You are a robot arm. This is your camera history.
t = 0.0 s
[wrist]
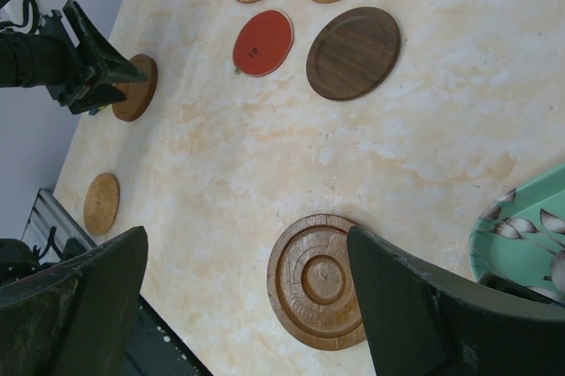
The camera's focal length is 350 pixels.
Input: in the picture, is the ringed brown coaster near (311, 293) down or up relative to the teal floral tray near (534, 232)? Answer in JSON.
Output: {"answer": "down"}
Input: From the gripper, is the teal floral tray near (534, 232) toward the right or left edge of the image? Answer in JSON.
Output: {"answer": "right"}
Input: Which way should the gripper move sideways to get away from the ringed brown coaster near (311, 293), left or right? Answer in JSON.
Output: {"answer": "left"}
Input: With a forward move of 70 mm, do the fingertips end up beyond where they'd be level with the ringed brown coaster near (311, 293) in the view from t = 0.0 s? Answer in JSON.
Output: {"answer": true}
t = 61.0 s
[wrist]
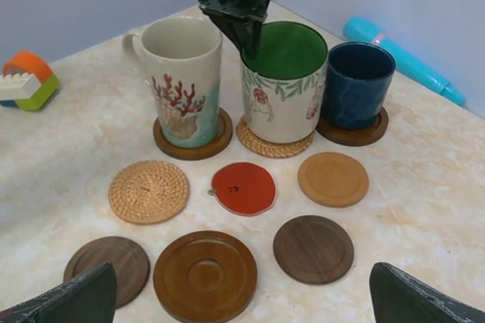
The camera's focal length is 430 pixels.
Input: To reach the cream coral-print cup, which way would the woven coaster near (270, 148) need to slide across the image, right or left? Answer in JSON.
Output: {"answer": "left"}
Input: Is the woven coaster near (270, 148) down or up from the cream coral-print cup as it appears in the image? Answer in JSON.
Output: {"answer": "down"}
